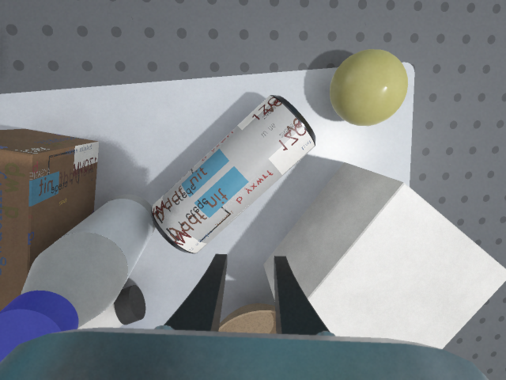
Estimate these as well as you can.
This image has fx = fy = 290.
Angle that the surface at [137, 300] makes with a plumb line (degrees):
0
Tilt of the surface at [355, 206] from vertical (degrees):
0
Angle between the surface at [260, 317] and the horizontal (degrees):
0
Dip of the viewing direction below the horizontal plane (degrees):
75
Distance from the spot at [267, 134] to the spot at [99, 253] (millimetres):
127
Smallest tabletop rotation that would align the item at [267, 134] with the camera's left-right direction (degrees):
42
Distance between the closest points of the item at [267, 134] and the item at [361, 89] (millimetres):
28
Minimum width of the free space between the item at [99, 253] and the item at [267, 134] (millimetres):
7
